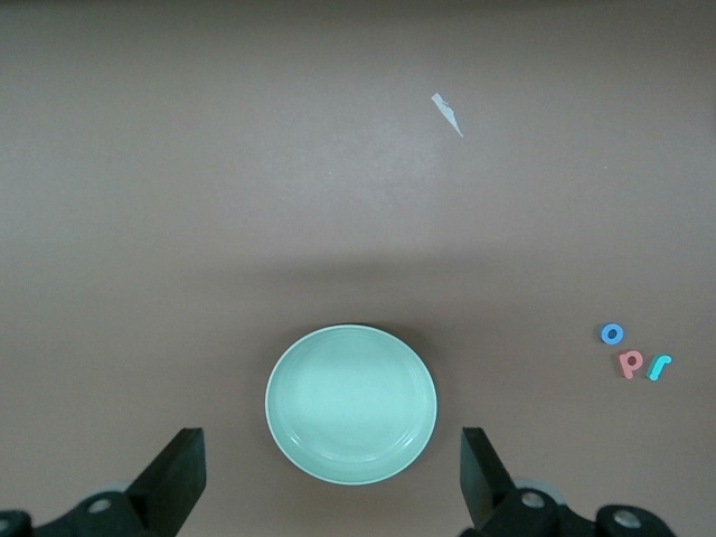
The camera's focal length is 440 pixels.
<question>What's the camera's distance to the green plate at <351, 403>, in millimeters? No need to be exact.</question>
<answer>In this image, the depth of the green plate at <351, 403> is roughly 517 mm.</answer>
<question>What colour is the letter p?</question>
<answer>Pink</answer>
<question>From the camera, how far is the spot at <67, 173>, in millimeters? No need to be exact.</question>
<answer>The spot at <67, 173> has a depth from the camera of 489 mm.</answer>
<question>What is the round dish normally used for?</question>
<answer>Serving food</answer>
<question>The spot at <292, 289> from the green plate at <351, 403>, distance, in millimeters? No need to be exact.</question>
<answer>The green plate at <351, 403> lies at a distance from the spot at <292, 289> of about 153 mm.</answer>
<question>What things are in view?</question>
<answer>A plate, three small letters, a white scrap, gripper fingers</answer>
